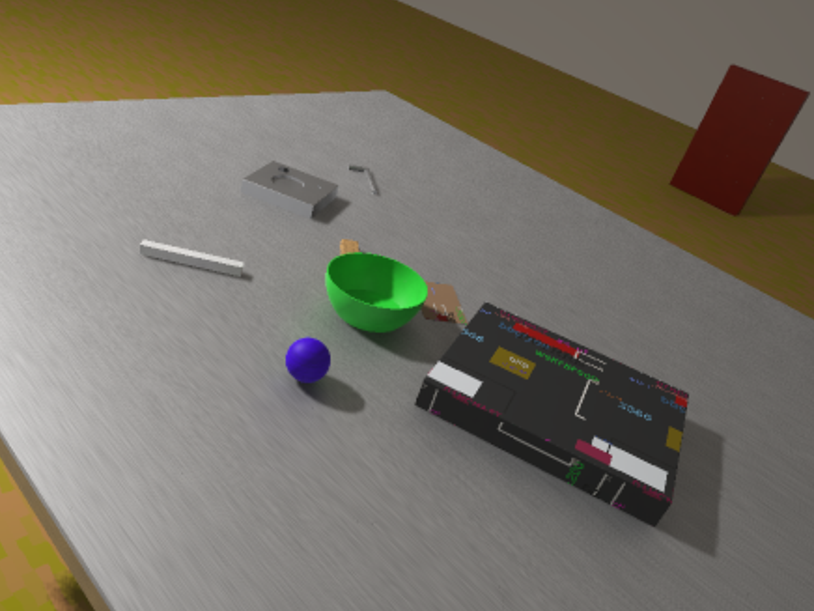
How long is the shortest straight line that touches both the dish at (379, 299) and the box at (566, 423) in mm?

52

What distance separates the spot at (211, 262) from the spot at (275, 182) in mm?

246

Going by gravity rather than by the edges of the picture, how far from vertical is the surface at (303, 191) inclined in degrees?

84

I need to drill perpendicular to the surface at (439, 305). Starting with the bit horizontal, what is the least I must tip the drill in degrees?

90

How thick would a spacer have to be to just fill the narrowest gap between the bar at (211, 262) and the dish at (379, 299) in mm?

97

